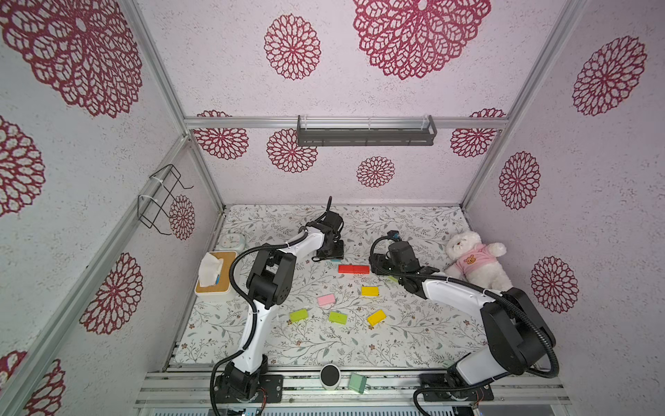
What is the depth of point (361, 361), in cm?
80.7
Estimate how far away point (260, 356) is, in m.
0.669
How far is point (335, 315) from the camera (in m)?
0.895
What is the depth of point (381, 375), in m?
0.785
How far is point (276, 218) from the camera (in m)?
1.193
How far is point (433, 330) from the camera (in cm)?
86.8
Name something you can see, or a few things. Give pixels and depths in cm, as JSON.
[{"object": "yellow rectangular block", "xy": [365, 291], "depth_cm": 96.5}, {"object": "red block", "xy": [346, 269], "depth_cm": 100.9}, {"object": "pink block", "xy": [329, 299], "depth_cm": 93.3}, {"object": "green block", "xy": [302, 314], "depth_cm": 90.4}, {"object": "yellow block", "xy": [377, 317], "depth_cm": 89.2}, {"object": "green block", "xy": [334, 317], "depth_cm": 89.4}]
